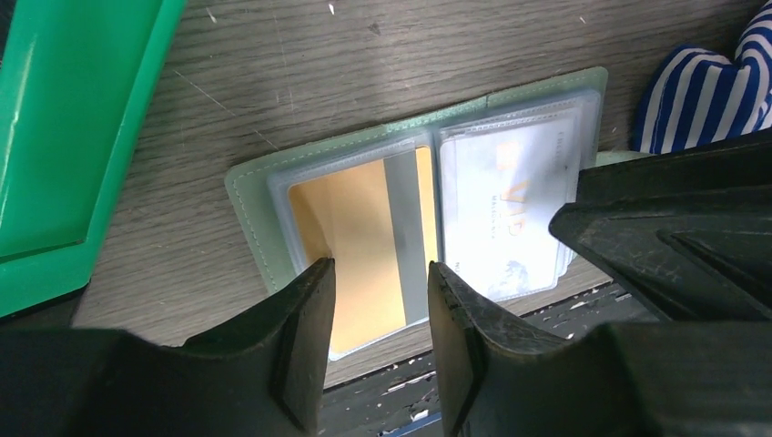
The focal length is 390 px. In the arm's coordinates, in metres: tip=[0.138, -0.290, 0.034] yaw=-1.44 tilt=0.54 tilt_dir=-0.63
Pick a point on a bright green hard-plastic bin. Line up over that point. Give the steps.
Bright green hard-plastic bin: at (86, 47)
Spot straight below the gripper: (370, 255)
Gap right in the image ≈ -0.067 m
Gap up in the image ≈ 0.080 m
Image right, in the arm's axes = (cos(yaw), sin(yaw)) = (cos(-1.44), sin(-1.44)) = (0.130, -0.991)
Image up, in the arm's axes = (-sin(yaw), cos(yaw)) = (0.991, 0.130)
Move = gap right × image right + gap up × image up = -0.067 × (0.130, -0.991) + 0.080 × (0.991, 0.130) = (0.071, 0.077) m
New position = tip + move = (0.138, -0.290) + (0.071, 0.077) = (0.209, -0.213) m
Length of the move = √(0.071² + 0.077²) = 0.105 m
Lined up before the move (within 0.02 m)? 0.105 ≥ 0.02, so no
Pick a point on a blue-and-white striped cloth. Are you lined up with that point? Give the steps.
Blue-and-white striped cloth: at (705, 102)
Spot straight below the gripper: (370, 255)
Gap right in the image ≈ 0.142 m
Gap up in the image ≈ 0.053 m
Image right, in the arm's axes = (cos(yaw), sin(yaw)) = (cos(-1.44), sin(-1.44)) = (0.130, -0.991)
Image up, in the arm's axes = (-sin(yaw), cos(yaw)) = (0.991, 0.130)
Move = gap right × image right + gap up × image up = 0.142 × (0.130, -0.991) + 0.053 × (0.991, 0.130) = (0.071, -0.134) m
New position = tip + move = (0.138, -0.290) + (0.071, -0.134) = (0.209, -0.424) m
Length of the move = √(0.071² + (-0.134)²) = 0.152 m
Lined up (within 0.02 m)? 0.152 ≥ 0.02, so no
